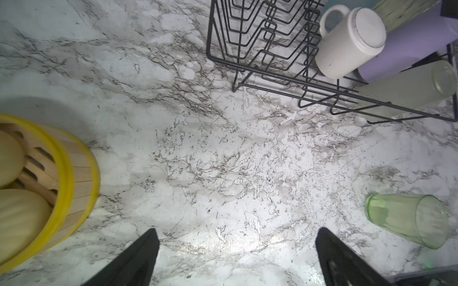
Query: Locate the yellow-rimmed wooden steamer relative to the gripper fingertips. Express the answer as x, y, z in inches on the camera axes x right, y down, z forward.
Result: (-7.6, -0.6, 3.3)
Query: Relative to the gripper's fingertips, what are the x, y and z of the short green cup? Camera axes x right, y down, z forward; units inches.
Result: (11.5, 2.6, 6.7)
